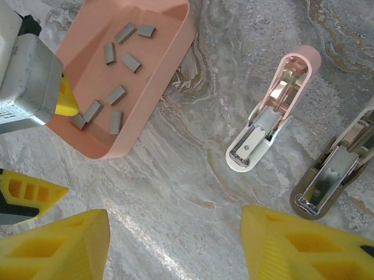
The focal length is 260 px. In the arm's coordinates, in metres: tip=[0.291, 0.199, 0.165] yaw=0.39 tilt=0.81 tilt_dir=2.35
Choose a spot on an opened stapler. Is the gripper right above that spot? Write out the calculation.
Opened stapler: at (270, 111)
Spot straight below the gripper: (237, 206)
Error right in the image: about 0.037 m
Error up in the image: about 0.074 m
Image right, in the arm's axes = (cos(yaw), sin(yaw)) = (cos(0.39), sin(0.39)) = (0.925, 0.380)
Image up, in the arm's axes = (-sin(yaw), cos(yaw)) = (-0.380, 0.925)
Move = error right * image right + error up * image up = 0.037 * (0.925, 0.380) + 0.074 * (-0.380, 0.925) = (0.006, 0.083) m
New position = tip + move = (0.291, 0.199) + (0.006, 0.083) = (0.297, 0.282) m
Length of the move = sqrt(0.006^2 + 0.083^2) = 0.083 m
Lined up (within 0.02 m)? 0.083 >= 0.02, so no
